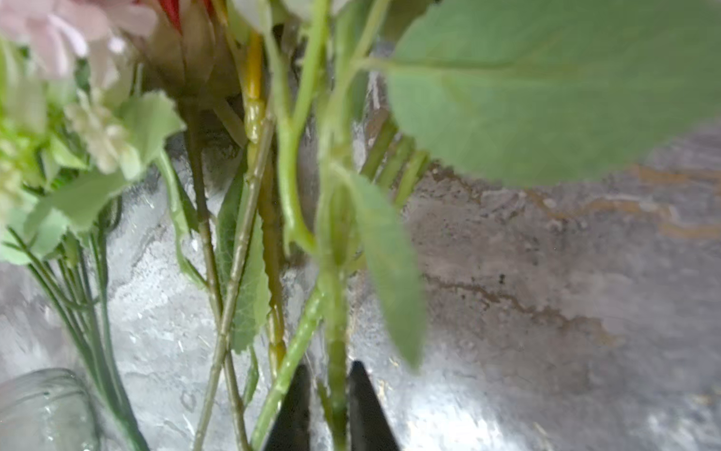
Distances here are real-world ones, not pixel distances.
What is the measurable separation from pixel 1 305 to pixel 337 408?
20.09 inches

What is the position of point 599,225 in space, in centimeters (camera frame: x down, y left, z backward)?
(-0.1, -6.4, -9.3)

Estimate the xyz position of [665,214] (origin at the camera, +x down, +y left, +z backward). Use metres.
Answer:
(-0.003, -0.075, -0.087)

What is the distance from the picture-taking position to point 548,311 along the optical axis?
0.100m

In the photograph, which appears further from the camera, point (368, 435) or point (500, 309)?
point (500, 309)

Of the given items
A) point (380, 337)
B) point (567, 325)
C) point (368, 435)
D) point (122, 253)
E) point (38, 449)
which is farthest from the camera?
point (38, 449)

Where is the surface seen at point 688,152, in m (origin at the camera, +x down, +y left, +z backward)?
(-0.017, -0.079, -0.084)

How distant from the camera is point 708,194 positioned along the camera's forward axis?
0.083 m

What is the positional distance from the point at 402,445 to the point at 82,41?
14.8 centimetres

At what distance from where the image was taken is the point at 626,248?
0.297ft

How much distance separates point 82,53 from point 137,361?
21.2 cm

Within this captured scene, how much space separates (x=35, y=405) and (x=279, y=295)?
0.894ft

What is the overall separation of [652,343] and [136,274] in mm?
252

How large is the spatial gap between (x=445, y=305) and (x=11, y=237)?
0.149m

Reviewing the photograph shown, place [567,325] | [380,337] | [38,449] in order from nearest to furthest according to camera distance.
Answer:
[567,325], [380,337], [38,449]

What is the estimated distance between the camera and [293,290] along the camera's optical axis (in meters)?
0.143

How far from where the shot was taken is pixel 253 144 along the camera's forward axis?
110 millimetres

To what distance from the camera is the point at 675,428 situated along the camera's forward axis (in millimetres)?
91

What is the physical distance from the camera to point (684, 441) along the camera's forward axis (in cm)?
9.0

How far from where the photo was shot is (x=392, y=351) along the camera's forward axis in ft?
0.406

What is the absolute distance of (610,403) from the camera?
96mm

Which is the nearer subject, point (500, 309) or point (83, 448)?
point (500, 309)

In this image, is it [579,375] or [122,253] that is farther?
[122,253]
